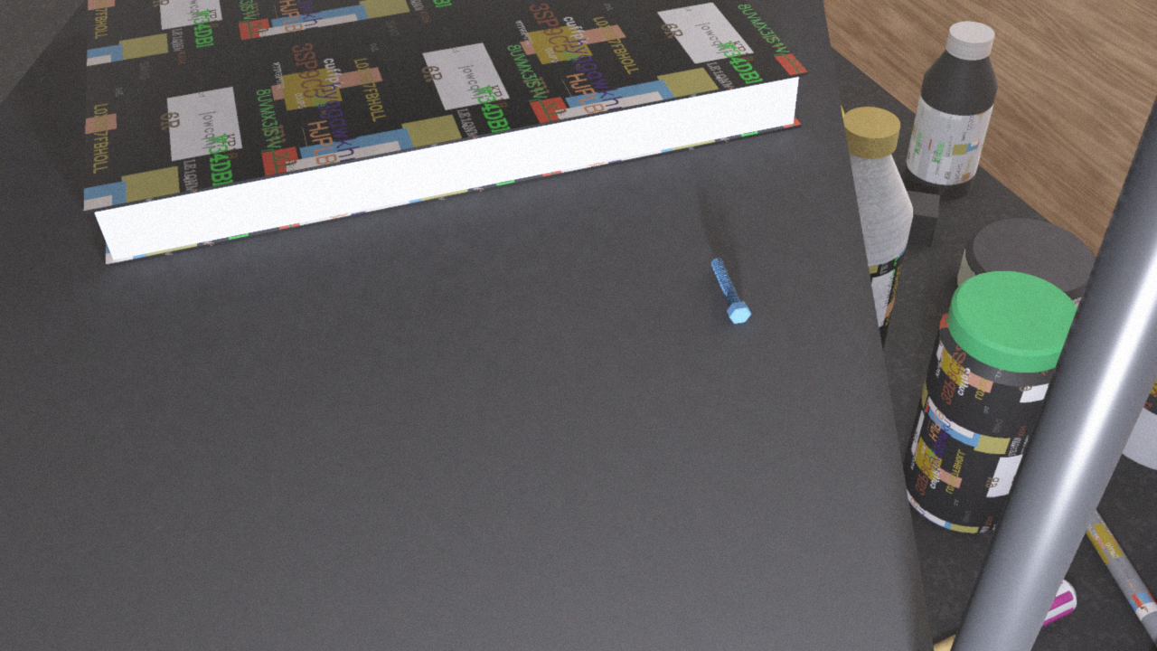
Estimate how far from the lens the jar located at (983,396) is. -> ~0.558 m
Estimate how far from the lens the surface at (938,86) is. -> ~0.799 m
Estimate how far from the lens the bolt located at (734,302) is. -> ~0.276 m
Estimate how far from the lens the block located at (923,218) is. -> ~0.799 m
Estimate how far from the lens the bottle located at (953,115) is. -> ~0.803 m
